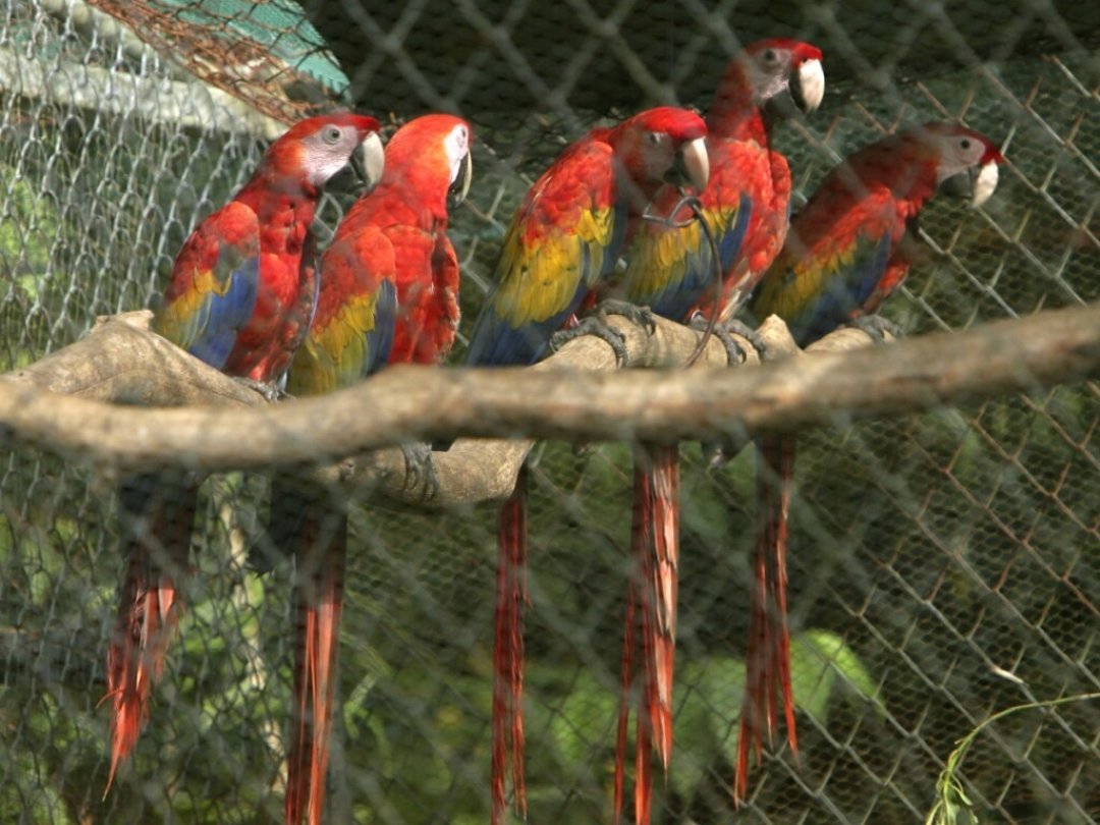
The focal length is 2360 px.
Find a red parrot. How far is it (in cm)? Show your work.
Pixel: (242, 340)
Edge pixels: (105, 791), (308, 120)
Size in the image = √((308 − 105)² + (791 − 120)²) = 701 px
True size ≈ 82.0 cm
Distance = focal length × true size ÷ size in the image = 2360 × 82.0 ÷ 701 = 276.1 cm
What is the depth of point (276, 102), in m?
3.215
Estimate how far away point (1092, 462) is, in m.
3.132
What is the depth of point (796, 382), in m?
1.690
